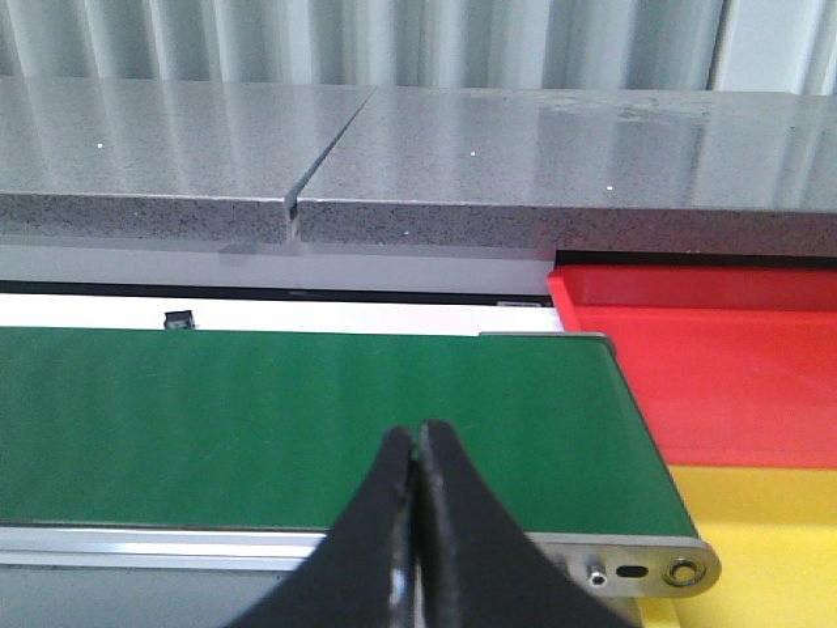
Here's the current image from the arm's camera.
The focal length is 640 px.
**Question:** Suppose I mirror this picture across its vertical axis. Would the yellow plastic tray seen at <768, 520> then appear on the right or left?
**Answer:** Left

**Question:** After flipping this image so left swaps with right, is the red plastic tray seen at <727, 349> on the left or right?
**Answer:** Left

